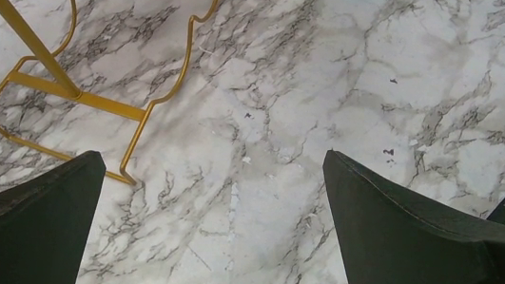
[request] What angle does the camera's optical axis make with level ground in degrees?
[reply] 68
